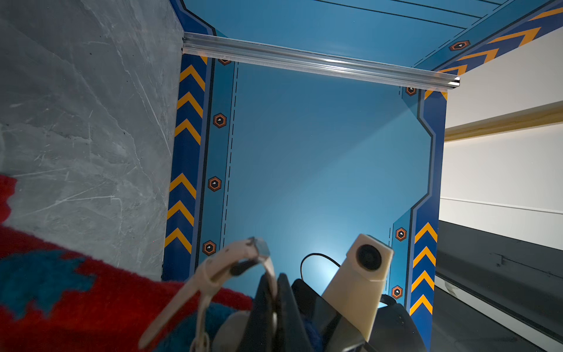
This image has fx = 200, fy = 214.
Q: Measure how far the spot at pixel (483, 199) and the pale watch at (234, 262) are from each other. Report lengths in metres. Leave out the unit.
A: 2.267
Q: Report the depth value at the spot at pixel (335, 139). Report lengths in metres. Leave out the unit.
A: 0.693
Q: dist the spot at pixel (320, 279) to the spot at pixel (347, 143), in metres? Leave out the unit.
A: 0.458
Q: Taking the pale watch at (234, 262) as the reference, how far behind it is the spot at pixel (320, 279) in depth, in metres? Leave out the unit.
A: 0.606
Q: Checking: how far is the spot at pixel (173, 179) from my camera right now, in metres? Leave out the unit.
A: 0.635
